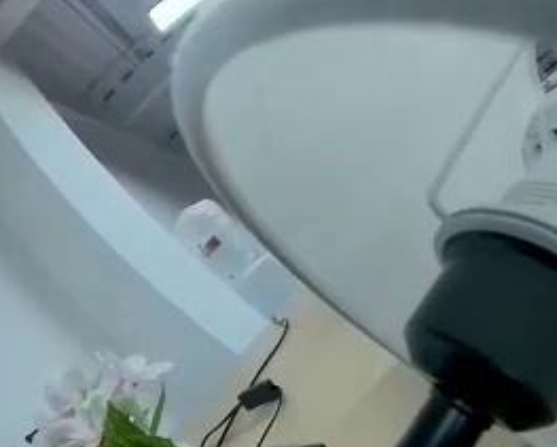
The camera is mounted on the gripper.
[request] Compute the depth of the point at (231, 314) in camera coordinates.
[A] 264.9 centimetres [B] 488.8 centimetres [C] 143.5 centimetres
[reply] [C]
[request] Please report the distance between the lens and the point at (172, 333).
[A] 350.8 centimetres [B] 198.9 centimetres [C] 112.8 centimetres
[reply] [C]
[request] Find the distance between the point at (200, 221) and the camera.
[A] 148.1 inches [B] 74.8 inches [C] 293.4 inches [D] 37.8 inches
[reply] [B]
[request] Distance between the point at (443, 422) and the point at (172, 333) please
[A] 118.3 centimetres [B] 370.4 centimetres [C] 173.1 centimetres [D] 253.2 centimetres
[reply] [A]
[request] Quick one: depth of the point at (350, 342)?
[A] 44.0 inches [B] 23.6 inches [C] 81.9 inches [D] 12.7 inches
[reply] [D]
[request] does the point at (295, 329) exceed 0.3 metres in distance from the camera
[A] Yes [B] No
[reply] [A]
